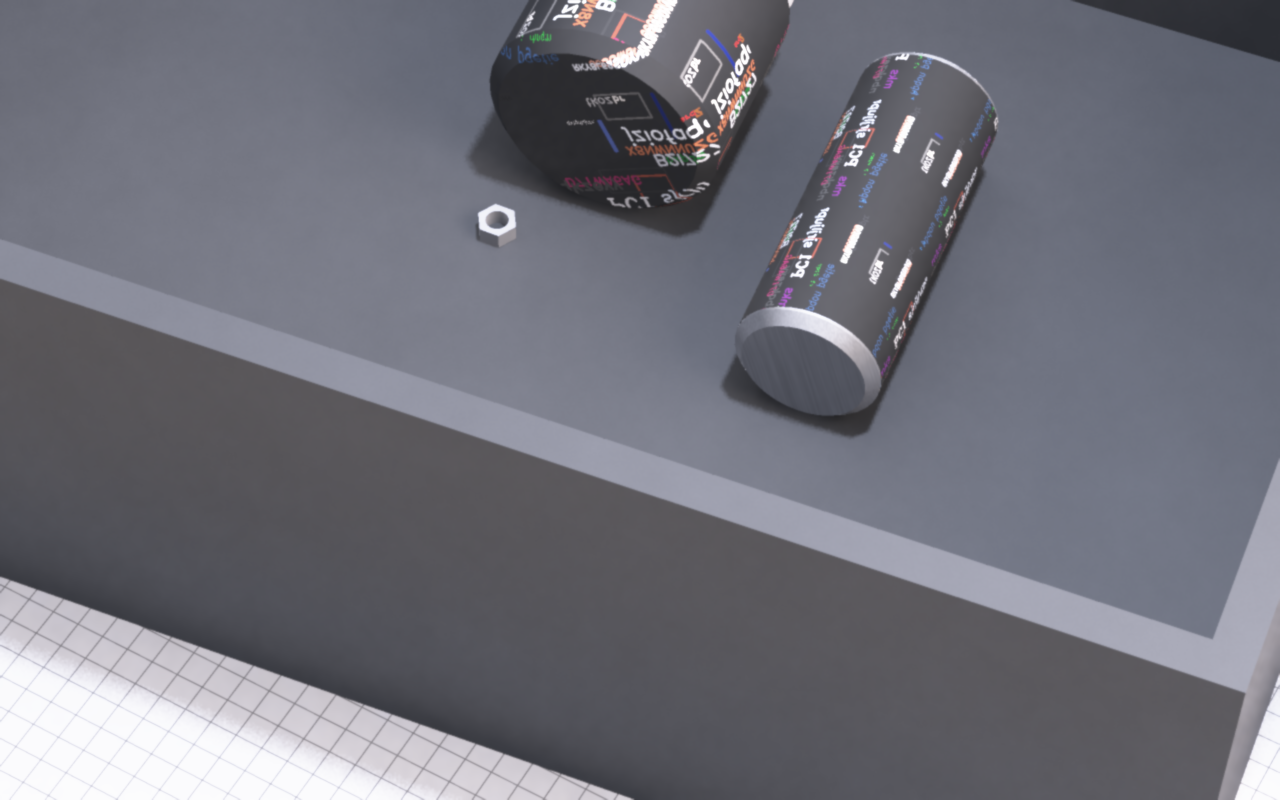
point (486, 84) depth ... 1.40 metres
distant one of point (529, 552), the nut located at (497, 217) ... The nut located at (497, 217)
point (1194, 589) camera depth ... 1.27 metres
